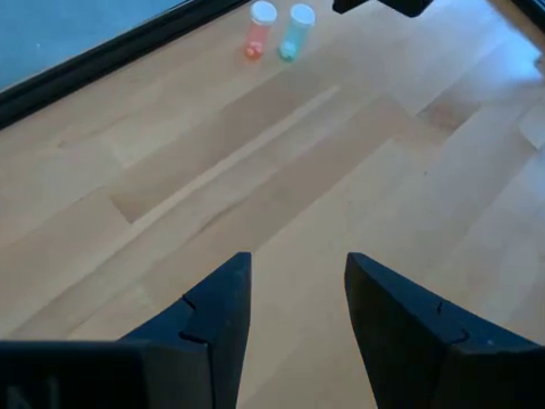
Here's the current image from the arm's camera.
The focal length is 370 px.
1. From where this photo was taken, how far away is pixel x=119, y=102?
40 cm
2. How far off is pixel x=119, y=102 from pixel x=127, y=305?
22 cm
3. Pixel x=269, y=224 is how far from pixel x=261, y=53?
21 cm
